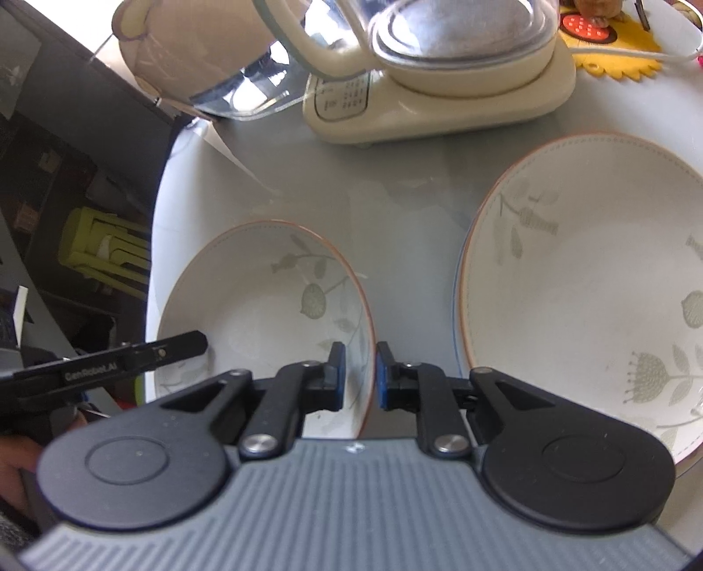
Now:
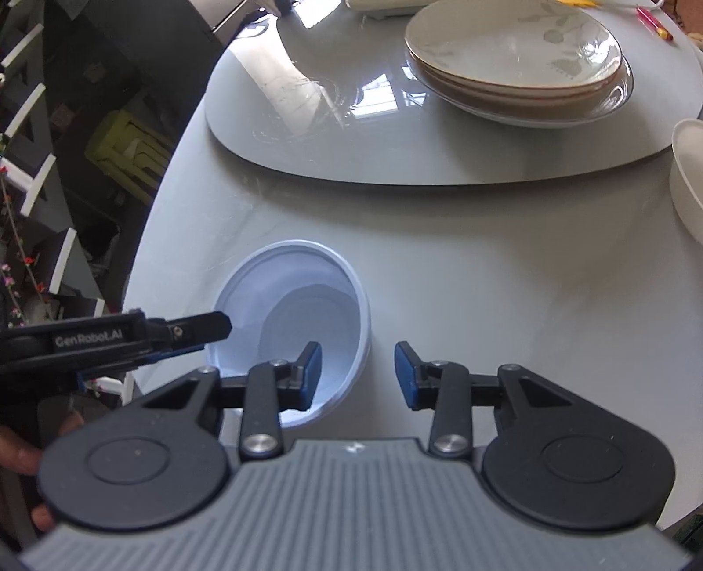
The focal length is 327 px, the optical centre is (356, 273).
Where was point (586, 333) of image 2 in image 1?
out of view
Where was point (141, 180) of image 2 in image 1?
[124, 276]
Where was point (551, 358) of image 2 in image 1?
out of view
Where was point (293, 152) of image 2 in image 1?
hidden
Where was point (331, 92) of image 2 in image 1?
hidden
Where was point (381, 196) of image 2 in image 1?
hidden
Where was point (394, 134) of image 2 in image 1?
hidden
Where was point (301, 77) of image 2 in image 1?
hidden
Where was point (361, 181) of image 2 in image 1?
hidden
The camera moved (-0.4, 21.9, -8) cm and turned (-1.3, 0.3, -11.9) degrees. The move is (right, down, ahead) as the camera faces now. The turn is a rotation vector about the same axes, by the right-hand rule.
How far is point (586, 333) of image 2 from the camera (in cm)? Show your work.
Match in image 1: out of view, so can't triangulate
Depth ≈ 16.8 cm
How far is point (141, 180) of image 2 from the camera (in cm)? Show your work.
Match in image 1: (124, 276)
Lens distortion: too large to triangulate
Depth ≈ 129.9 cm
